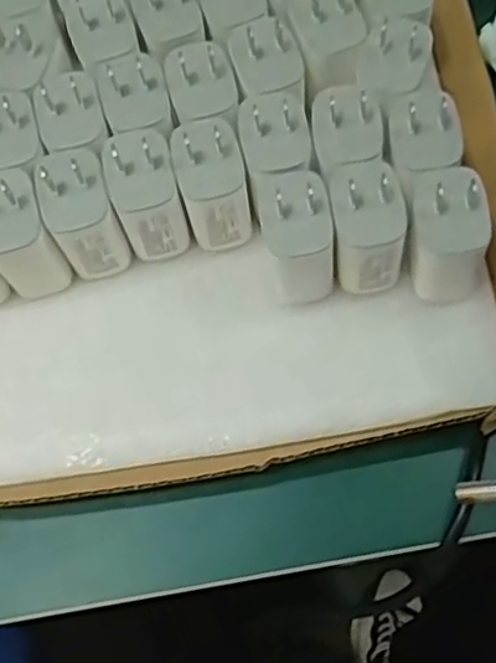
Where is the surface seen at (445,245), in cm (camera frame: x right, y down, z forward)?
(8.0, -3.5, 30.3)

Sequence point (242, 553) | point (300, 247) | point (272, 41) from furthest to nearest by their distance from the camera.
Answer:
point (242, 553)
point (272, 41)
point (300, 247)

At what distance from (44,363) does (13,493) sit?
6.2cm

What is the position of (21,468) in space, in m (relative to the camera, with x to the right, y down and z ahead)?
(-0.099, 0.060, 0.330)

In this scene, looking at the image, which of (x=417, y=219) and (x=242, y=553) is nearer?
(x=417, y=219)

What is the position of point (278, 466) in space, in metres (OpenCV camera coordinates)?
(0.013, 0.057, 0.317)

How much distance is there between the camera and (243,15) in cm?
36.2

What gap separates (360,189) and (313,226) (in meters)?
0.026

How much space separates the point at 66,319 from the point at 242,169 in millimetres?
108

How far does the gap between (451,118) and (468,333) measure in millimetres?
92

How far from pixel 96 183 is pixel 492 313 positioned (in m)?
0.184

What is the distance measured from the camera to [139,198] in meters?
0.331

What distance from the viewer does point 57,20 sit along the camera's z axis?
0.364 meters

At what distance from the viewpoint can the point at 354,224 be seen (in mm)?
314

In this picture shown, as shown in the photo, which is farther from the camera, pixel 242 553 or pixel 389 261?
pixel 242 553

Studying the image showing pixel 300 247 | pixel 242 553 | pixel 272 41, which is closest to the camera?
pixel 300 247

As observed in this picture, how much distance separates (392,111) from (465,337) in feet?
0.341

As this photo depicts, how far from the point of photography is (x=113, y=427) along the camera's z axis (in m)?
0.332

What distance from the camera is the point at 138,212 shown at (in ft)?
1.091

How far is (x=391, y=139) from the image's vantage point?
0.330 metres

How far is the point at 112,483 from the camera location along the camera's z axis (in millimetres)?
316

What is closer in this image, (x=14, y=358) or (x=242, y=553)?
(x=14, y=358)

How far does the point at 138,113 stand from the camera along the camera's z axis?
1.128ft
